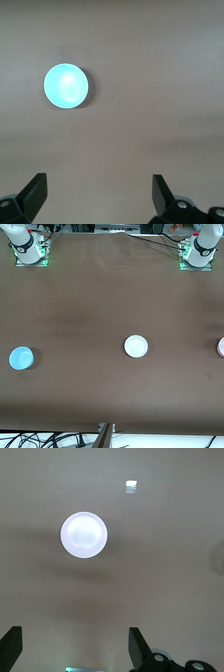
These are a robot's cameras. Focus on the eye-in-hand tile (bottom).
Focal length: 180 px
> How far is the pink bowl at pixel 84,534 from my fingertips? Roughly is fine.
0.37 m
